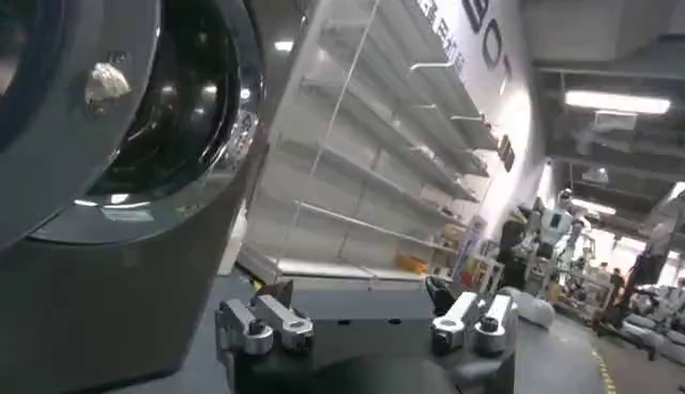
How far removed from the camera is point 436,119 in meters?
2.818

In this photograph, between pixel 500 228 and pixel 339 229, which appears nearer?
pixel 339 229

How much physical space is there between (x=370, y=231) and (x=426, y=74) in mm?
1322

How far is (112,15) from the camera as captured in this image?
12.18 inches

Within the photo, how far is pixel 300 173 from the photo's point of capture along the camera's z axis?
2.180m

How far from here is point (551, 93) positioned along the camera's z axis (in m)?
6.082

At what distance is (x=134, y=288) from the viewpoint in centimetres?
71.8

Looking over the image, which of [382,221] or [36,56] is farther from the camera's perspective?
[382,221]

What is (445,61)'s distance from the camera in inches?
95.54

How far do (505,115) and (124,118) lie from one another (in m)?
5.444

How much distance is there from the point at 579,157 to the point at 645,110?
115.39 inches

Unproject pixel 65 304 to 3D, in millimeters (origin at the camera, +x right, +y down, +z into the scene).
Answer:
(-506, 181, 632)

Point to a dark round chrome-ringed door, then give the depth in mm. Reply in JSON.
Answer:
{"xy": [160, 97], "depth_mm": 715}

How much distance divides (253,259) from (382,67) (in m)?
1.386

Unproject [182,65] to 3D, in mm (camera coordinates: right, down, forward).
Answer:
(-329, -277, 705)

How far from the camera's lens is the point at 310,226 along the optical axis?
95.11 inches

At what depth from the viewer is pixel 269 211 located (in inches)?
82.19

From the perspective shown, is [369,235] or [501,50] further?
[501,50]
